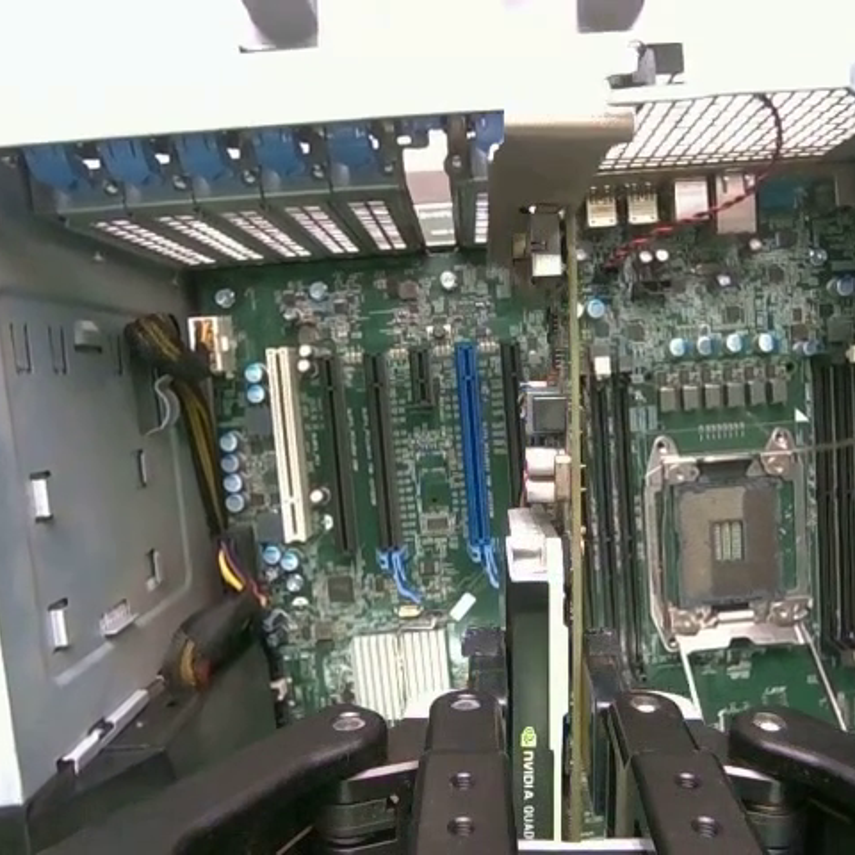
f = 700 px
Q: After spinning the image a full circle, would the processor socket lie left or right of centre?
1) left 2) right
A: 2
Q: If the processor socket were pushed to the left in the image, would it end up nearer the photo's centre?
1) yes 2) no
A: 1
